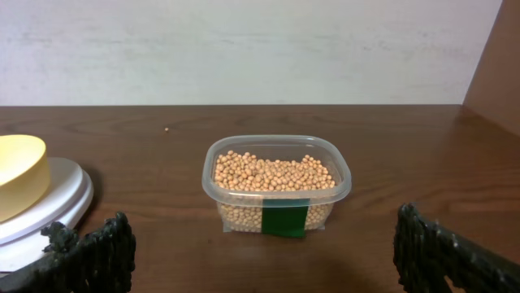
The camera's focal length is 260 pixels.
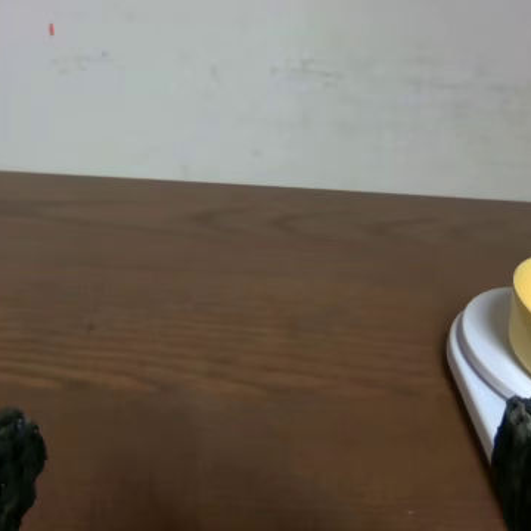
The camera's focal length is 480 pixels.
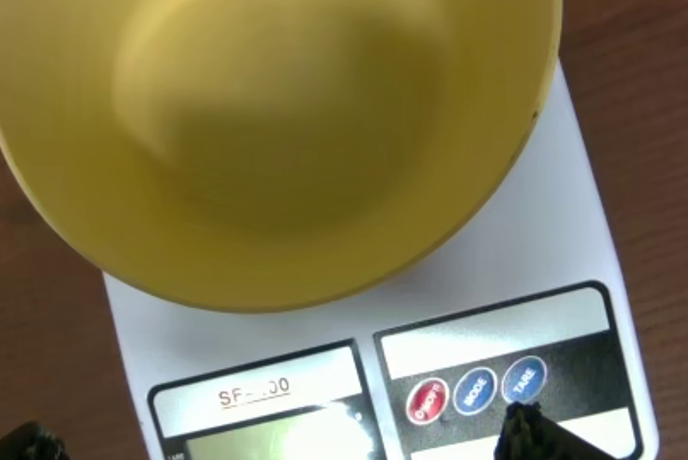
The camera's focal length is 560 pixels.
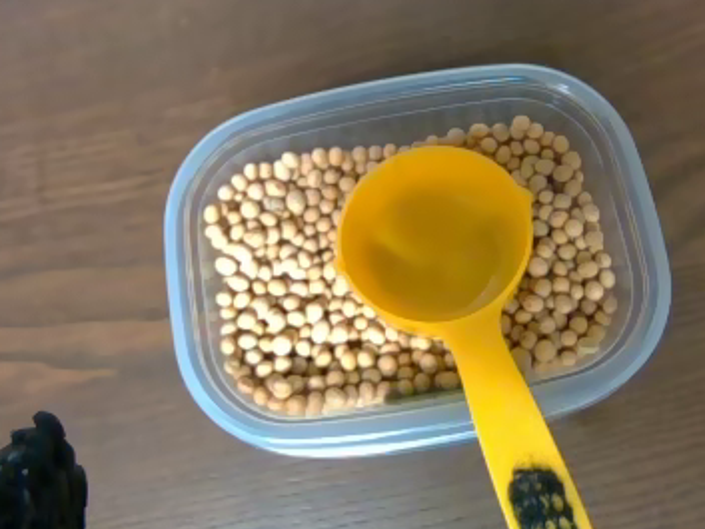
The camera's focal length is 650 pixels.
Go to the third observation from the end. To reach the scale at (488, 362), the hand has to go right.
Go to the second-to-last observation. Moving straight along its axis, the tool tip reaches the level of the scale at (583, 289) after 7.0 cm.
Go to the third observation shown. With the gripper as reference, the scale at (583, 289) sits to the right.
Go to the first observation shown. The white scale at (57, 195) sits 30.1 cm from the gripper's fingertips.
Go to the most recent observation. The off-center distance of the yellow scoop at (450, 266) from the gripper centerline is 2.5 cm right.
